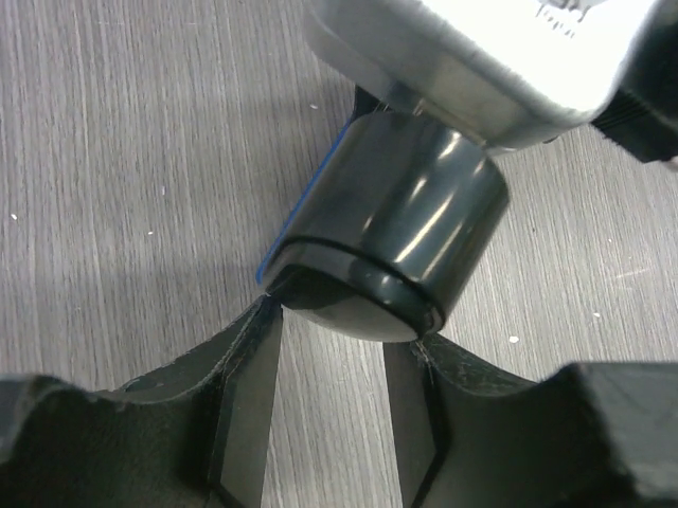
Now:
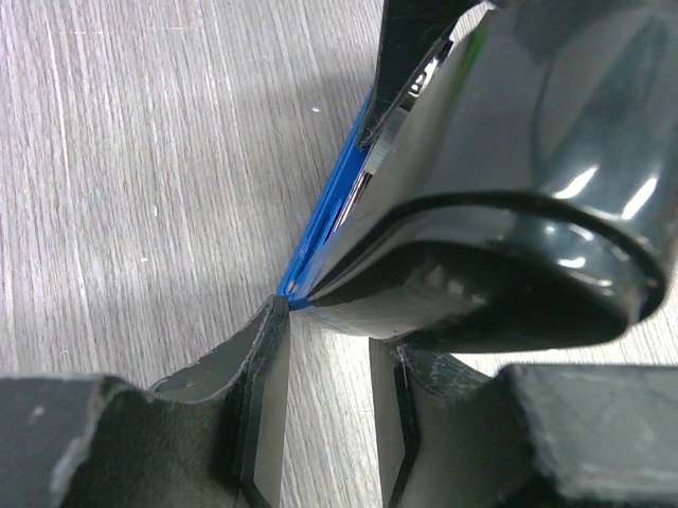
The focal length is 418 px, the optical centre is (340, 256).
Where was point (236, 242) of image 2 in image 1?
[234, 223]
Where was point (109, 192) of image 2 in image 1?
[123, 170]
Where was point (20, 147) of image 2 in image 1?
[46, 125]
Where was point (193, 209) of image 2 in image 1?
[197, 190]
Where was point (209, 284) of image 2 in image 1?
[207, 258]
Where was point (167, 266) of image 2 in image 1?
[171, 240]
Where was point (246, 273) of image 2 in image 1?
[240, 251]
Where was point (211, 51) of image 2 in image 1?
[221, 46]
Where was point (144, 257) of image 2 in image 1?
[151, 231]
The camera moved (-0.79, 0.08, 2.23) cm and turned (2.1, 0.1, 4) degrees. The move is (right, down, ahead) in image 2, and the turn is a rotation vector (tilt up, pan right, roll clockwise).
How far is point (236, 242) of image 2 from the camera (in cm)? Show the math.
Same point in image 1: (234, 223)
Lens distortion: small
With the camera's turn undone = (234, 223) rotated by (-2.1, -0.1, -4) degrees = (232, 246)
Shift in x = 232 - 236 = -4 px, too small to triangulate
Estimated depth ≈ 18.6 cm
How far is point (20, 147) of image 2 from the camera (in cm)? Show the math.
Same point in image 1: (46, 125)
Lens distortion: small
With the camera's turn undone = (46, 125) rotated by (-2.1, -0.1, -4) degrees = (40, 162)
Shift in x = 40 - 20 = 20 px
Pixels from centre = 40 - 340 = -300 px
Depth = (focal length · move right - pixels from centre · move ahead) / shift = (418 · (-0.79) - (-300) · 2.23) / 20 = (-330.22 - (-669)) / 20 = 338.78 / 20 = 16.9 cm
